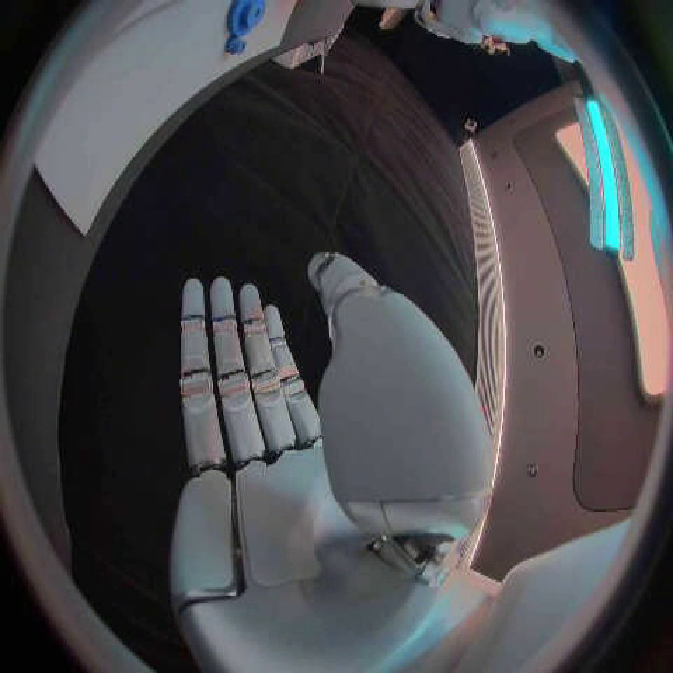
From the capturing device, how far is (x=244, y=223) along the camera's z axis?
19.33 inches

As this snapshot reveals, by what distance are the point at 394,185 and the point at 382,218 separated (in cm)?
26.1

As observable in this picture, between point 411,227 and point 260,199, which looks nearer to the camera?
point 260,199

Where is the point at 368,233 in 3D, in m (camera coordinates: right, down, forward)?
(0.152, -0.348, 0.751)

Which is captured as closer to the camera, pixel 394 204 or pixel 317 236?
pixel 317 236

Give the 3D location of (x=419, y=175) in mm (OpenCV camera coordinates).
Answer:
(618, -901, 1066)

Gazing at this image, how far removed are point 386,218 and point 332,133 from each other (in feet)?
1.371

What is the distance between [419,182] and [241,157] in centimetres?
112.9

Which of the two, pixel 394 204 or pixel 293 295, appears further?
pixel 394 204

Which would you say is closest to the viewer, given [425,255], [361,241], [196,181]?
[196,181]

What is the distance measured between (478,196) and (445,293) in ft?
4.760

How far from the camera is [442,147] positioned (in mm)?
1452

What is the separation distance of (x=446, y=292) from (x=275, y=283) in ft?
3.516

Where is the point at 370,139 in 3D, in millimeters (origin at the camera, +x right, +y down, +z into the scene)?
(216, -881, 829)

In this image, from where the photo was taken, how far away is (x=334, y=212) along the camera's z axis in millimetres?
667

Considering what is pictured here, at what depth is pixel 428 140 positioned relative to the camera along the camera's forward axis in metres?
1.268

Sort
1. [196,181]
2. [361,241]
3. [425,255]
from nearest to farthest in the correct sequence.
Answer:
[196,181] < [361,241] < [425,255]

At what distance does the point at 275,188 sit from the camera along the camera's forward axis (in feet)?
1.786

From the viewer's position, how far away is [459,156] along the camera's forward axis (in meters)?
1.778

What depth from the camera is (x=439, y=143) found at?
4.686 ft

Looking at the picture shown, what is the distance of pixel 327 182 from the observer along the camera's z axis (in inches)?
25.87

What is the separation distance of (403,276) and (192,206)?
2.847 ft

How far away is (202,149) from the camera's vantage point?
0.411 metres
